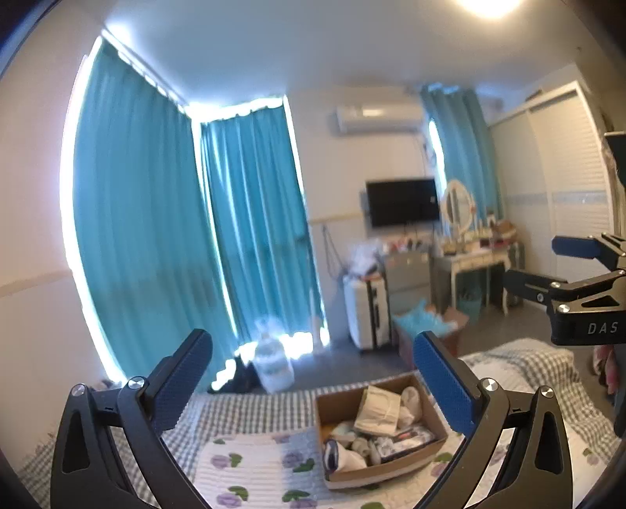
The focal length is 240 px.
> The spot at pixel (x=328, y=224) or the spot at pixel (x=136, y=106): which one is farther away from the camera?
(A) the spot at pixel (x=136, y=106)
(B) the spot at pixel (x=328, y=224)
B
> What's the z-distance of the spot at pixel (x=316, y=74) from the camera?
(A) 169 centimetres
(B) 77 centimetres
A
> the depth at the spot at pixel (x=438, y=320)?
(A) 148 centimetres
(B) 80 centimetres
A
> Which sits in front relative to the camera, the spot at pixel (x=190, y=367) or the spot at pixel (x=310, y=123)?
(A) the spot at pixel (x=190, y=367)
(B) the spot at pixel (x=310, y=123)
A
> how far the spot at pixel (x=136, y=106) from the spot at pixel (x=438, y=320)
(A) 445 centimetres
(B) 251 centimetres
B
